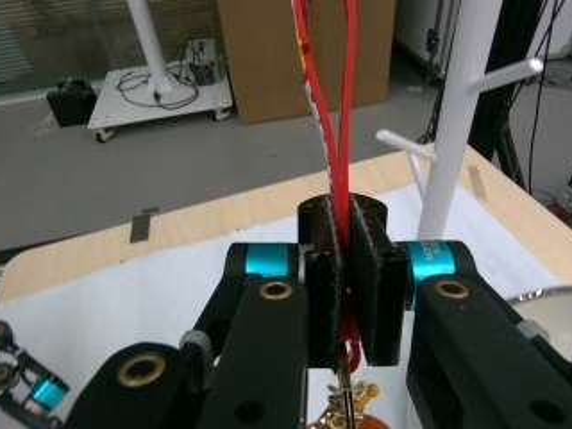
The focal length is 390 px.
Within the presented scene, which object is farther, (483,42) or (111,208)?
(111,208)

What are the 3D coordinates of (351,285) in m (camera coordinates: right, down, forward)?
(0.016, 0.018, 0.096)

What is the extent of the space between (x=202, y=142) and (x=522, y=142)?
1375 mm

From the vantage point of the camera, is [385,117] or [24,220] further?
[385,117]

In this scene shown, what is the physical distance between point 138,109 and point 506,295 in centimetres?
184.3

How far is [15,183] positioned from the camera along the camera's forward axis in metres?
1.634

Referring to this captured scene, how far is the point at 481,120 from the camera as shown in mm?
1175

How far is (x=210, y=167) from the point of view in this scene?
1.598 metres

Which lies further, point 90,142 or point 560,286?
point 90,142

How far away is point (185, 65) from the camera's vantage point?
6.964ft

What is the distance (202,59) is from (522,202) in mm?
1822

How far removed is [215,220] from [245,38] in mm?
1360

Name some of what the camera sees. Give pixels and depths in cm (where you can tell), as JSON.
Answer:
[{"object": "red strap", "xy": [340, 99]}, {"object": "stand", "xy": [460, 108], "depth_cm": 23.1}]

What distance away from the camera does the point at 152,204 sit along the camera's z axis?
1449 mm

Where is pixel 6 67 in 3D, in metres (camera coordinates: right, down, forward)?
(-1.540, -0.814, 2.174)

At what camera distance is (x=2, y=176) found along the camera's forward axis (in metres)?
1.688

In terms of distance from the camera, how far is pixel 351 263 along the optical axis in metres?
0.096

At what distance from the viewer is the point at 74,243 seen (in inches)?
18.15
